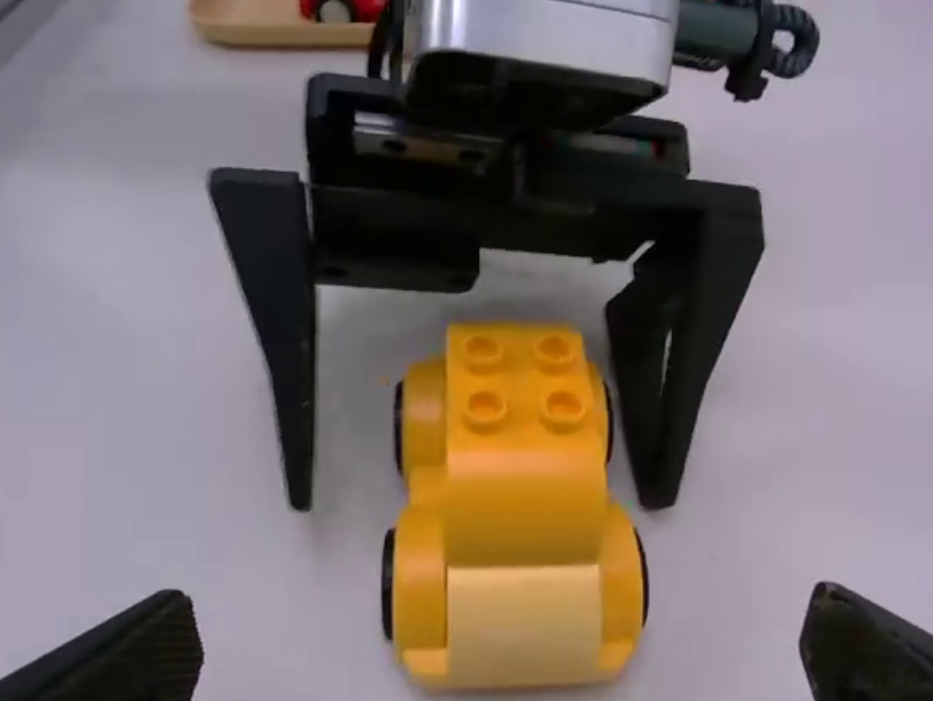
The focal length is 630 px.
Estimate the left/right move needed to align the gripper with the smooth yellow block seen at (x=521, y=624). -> Right by 0.2in
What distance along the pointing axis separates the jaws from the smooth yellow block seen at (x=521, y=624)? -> Approximately 0.9in
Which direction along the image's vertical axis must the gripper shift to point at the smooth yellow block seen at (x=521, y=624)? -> Down
